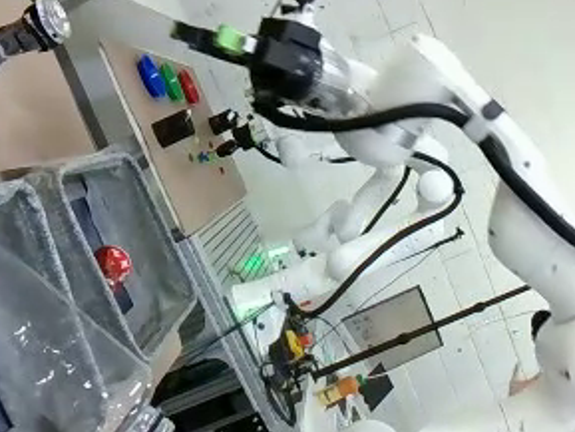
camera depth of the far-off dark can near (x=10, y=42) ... 728 millimeters
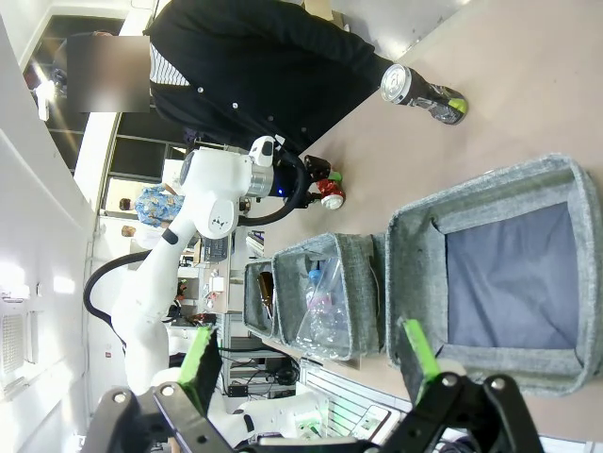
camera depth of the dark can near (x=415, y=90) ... 401 millimeters
